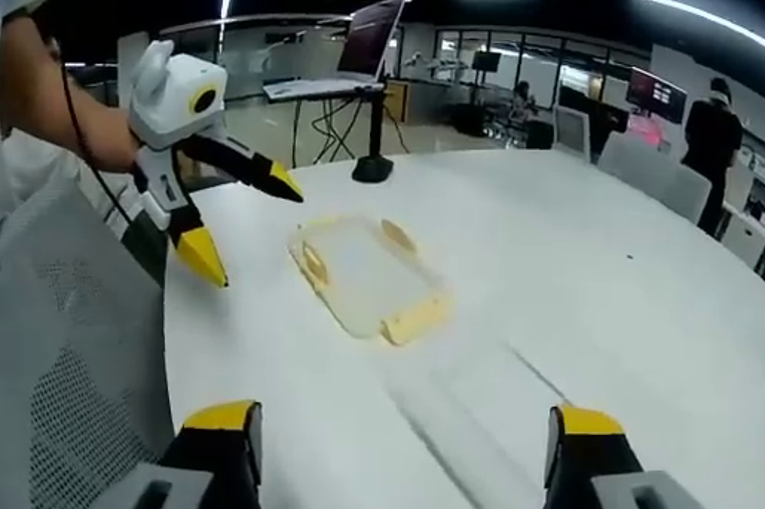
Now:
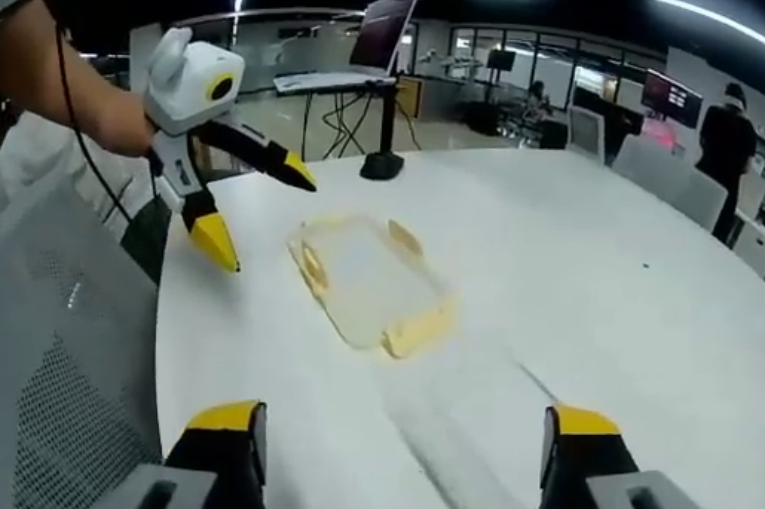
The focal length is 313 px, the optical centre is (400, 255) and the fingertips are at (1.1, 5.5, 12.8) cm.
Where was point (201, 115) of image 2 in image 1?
[185, 128]
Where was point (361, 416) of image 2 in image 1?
[365, 398]
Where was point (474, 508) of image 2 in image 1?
[473, 475]
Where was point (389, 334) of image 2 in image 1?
[388, 324]
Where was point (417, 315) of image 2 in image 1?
[413, 306]
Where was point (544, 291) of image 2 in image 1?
[534, 283]
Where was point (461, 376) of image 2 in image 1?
[457, 360]
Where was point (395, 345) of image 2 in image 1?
[394, 333]
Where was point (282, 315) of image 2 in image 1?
[285, 311]
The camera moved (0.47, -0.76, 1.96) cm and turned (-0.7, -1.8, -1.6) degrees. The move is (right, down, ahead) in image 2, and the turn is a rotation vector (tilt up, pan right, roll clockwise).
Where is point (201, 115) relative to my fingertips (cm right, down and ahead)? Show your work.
Match in image 1: (185, 128)
Lens distortion: too large to triangulate
Depth ≈ 20.1 cm
Right of the camera ≈ -16.4 cm
Down from the camera ≈ -11.7 cm
From the fingertips = (right, down, depth) - fingertips = (-16.4, -11.7, 20.1) - (1.1, 5.5, 12.8) = (-17.5, -17.2, 7.3) cm
Between the fingers? no
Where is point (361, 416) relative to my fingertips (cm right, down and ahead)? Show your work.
Match in image 1: (365, 398)
Lens distortion: too large to triangulate
Depth ≈ 18.3 cm
Right of the camera ≈ -2.5 cm
Down from the camera ≈ 10.4 cm
From the fingertips = (right, down, depth) - fingertips = (-2.5, 10.4, 18.3) - (1.1, 5.5, 12.8) = (-3.6, 4.9, 5.5) cm
Between the fingers? no
